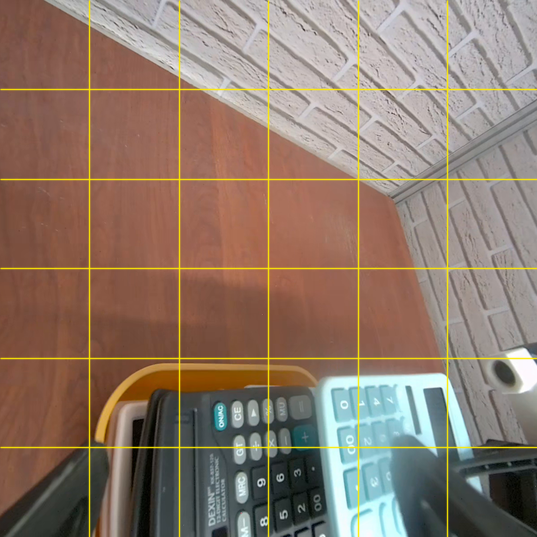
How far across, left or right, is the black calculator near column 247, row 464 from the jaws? left: 0.1 inches
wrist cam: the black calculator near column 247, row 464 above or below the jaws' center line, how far down: 4.5 inches
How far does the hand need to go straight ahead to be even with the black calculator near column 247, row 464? 2.7 inches
